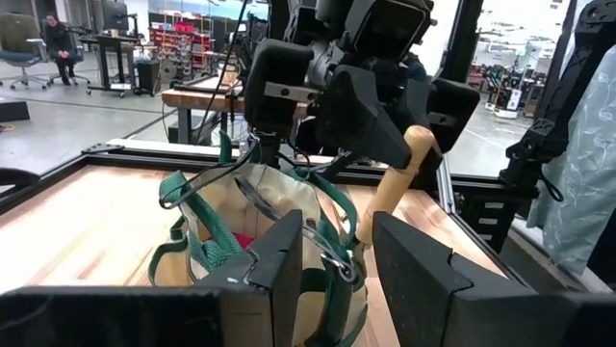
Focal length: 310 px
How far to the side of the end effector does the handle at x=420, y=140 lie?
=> 0.053 m right
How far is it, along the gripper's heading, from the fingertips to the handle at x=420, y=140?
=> About 0.080 m
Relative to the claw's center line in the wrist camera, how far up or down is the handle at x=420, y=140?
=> 0.013 m up
